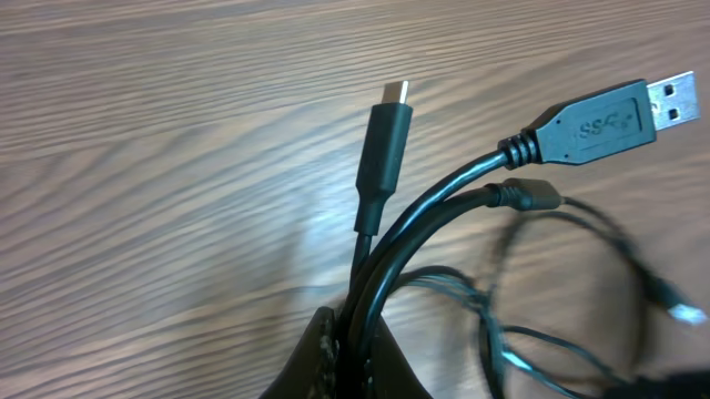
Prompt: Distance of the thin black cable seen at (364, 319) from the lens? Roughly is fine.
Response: 8 cm.

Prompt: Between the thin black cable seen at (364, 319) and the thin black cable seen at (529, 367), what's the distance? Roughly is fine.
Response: 24 cm.

